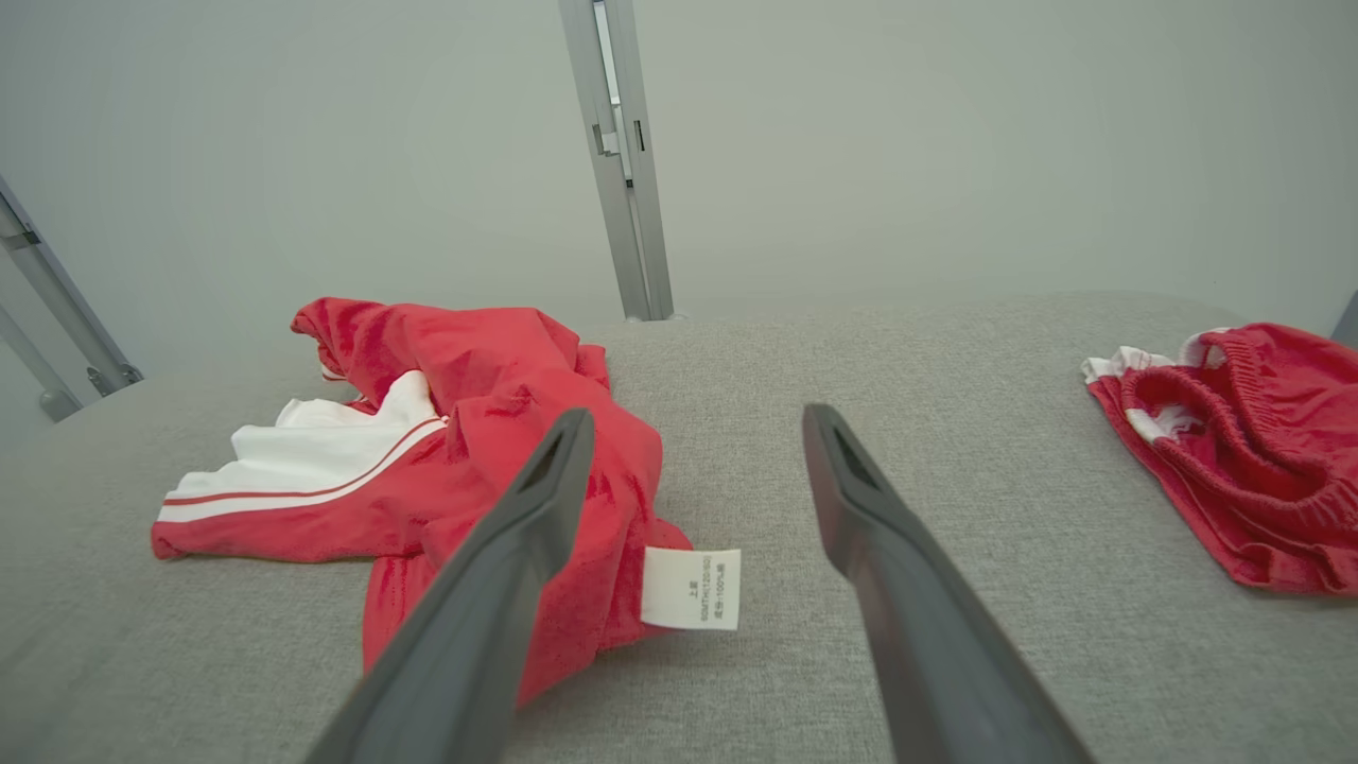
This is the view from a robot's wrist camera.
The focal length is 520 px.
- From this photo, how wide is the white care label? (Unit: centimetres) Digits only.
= 3.1
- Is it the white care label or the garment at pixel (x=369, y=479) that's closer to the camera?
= white care label
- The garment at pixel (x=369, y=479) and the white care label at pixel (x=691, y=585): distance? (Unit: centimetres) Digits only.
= 20.0
